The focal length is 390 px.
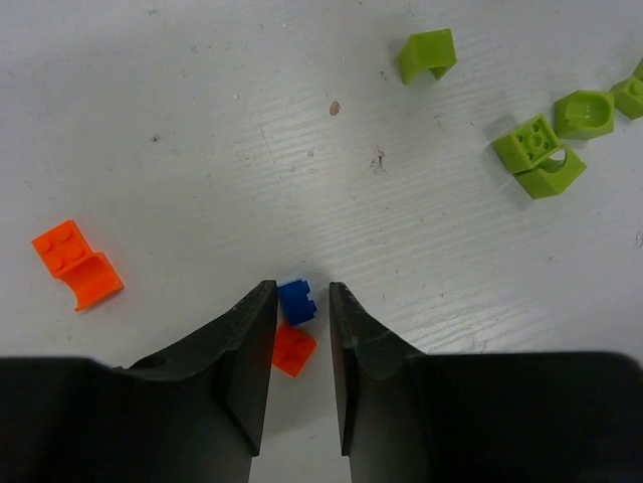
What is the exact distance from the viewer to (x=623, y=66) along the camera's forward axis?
169 mm

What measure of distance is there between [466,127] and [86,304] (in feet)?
0.535

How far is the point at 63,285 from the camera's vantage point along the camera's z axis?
147 millimetres

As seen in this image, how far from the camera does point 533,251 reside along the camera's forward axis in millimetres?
166

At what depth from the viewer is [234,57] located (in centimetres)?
15.3

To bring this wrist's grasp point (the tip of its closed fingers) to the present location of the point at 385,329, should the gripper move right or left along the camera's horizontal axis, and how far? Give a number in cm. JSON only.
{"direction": "right", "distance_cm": 2.1}

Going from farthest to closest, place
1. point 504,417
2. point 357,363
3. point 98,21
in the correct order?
point 98,21 > point 357,363 > point 504,417

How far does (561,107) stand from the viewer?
0.163 metres

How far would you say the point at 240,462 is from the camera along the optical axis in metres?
0.085

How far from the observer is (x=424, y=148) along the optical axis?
0.161 m

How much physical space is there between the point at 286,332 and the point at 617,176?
0.515ft

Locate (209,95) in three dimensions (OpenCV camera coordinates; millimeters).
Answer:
(-44, -59, 152)

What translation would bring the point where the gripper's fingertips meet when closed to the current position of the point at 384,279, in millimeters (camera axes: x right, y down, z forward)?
(30, -3, 10)

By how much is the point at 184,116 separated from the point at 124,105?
0.075ft

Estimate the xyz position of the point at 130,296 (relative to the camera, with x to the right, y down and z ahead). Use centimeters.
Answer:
(-7.4, 1.9, 14.9)

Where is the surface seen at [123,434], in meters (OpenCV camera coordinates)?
(-0.021, 0.020, 0.041)

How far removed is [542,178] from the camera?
0.150 metres

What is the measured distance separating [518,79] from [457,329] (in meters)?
0.108

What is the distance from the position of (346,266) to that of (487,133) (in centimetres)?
8.1

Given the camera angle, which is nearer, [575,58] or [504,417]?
[504,417]

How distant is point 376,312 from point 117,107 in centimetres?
12.8

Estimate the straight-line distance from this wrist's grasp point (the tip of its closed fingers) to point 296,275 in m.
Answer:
0.009

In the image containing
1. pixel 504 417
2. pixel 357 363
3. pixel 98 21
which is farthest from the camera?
pixel 98 21

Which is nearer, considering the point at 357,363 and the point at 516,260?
the point at 357,363

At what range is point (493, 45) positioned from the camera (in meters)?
0.163

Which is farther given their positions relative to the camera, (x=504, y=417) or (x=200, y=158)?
(x=200, y=158)

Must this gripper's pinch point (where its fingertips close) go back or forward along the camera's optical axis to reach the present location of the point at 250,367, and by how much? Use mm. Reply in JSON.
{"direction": "back", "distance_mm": 55}
